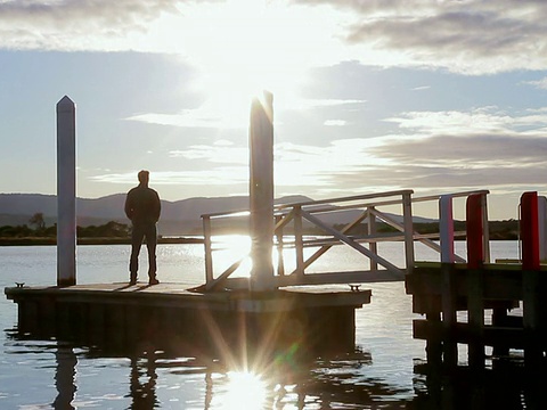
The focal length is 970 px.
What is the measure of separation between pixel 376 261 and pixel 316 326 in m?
1.74

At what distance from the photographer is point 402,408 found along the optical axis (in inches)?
490

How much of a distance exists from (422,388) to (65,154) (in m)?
10.1

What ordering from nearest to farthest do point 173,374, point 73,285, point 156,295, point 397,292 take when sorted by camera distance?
1. point 173,374
2. point 156,295
3. point 73,285
4. point 397,292

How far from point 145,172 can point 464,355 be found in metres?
7.00

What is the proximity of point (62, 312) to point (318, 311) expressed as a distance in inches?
236

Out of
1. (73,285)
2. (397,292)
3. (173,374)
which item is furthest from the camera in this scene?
(397,292)

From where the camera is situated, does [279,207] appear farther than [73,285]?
No

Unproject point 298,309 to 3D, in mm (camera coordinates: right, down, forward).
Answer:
(417, 1777, 16566)

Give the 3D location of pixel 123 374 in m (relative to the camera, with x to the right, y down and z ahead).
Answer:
(-2.36, 2.67, 15.30)

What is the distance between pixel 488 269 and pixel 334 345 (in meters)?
4.20

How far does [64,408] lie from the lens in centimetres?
1257

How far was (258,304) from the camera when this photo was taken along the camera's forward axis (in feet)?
50.8

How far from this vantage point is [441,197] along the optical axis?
593 inches

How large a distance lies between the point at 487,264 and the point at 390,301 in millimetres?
17964

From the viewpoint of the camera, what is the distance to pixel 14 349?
18840 millimetres

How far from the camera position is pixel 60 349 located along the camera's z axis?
18.4 meters

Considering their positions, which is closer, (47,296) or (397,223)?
(397,223)

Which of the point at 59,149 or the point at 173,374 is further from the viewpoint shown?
the point at 59,149

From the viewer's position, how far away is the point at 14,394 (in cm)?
1374

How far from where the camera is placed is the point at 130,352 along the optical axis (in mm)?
17638

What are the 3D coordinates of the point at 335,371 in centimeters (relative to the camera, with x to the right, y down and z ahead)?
(98, 263, 1532)

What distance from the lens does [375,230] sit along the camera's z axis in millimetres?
17748
